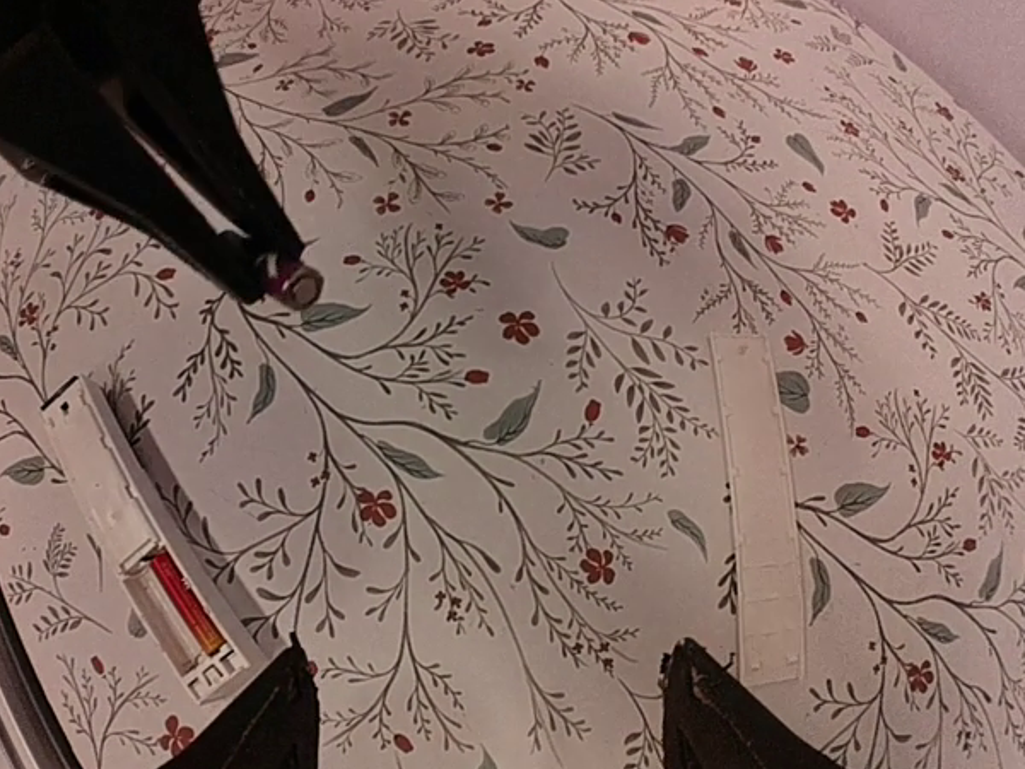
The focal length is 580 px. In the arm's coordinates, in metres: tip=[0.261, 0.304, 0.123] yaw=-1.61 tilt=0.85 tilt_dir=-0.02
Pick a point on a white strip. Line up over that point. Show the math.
White strip: at (761, 486)
Spot straight below the gripper: (496, 642)
Error right in the picture ≈ 0.110 m
Error up in the picture ≈ 0.053 m
Picture right, in the arm's axes = (cos(yaw), sin(yaw)) = (cos(-1.61), sin(-1.61)) = (-0.039, -0.999)
Picture up, in the arm's axes = (-sin(yaw), cos(yaw)) = (0.999, -0.039)
Move = error right × picture right + error up × picture up = 0.110 × (-0.039, -0.999) + 0.053 × (0.999, -0.039) = (0.049, -0.112) m
Target = tip + move = (0.261, 0.304) + (0.049, -0.112) = (0.310, 0.192) m
Distance to move = √(0.049² + (-0.112)²) = 0.122 m
Already lined up (within 0.02 m)? 0.122 ≥ 0.02, so no
